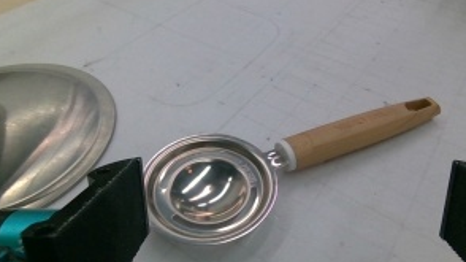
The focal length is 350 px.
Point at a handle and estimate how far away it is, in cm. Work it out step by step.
Location: (324, 143)
Endpoints: (354, 116), (364, 146)
Apparent size = sqrt((364 - 354)^2 + (146 - 116)^2) = 32 px
True size: about 2.0 cm
Distance = focal length * true size / apparent size = 350 * 2.0 / 32 = 21.9 cm
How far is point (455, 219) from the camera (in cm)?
9.1
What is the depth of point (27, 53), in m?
0.28
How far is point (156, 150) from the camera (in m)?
0.22
